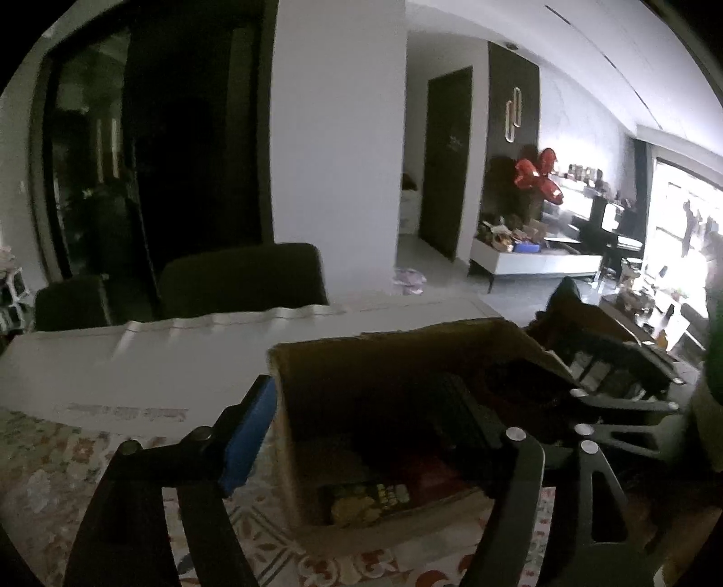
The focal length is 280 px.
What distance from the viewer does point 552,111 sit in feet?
5.749

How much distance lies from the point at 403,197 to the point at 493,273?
64.74 inches

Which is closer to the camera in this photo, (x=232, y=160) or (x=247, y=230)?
(x=232, y=160)

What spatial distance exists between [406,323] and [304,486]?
0.346 meters

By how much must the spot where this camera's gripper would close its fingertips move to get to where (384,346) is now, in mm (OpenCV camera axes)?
(22, -2, 101)

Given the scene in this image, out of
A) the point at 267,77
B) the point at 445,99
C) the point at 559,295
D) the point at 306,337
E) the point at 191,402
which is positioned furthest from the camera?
the point at 445,99

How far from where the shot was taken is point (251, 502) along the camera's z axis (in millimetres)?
219

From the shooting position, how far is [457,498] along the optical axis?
114 millimetres

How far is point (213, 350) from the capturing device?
42.4 centimetres

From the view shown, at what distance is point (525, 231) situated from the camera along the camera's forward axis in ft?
7.128

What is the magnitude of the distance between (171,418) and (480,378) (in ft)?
1.305

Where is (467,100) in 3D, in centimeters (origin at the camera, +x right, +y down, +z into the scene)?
(104.9, -198.1, 195.8)

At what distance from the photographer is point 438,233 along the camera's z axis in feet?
9.822

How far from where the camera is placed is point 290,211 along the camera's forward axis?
1.155 m

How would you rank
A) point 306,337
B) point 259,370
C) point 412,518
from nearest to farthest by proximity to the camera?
1. point 412,518
2. point 259,370
3. point 306,337

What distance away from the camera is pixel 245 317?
50.7cm

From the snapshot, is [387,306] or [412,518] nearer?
[412,518]

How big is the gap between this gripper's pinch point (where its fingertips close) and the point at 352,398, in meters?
0.136

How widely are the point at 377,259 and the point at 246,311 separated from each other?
95.2cm

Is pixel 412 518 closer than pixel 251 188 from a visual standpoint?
Yes

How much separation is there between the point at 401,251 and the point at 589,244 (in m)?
2.421

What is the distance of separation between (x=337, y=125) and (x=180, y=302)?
0.964m

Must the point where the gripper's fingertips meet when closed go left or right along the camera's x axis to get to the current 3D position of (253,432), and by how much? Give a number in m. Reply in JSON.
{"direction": "left", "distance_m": 0.037}

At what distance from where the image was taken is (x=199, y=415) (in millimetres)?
307

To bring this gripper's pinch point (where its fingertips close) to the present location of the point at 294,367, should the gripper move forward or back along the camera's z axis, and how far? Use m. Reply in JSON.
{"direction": "forward", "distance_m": 0.089}

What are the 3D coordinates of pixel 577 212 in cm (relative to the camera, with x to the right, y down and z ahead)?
(257.2, -110.5, 236.5)

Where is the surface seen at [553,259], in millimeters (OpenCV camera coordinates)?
(1895, -459, 2192)
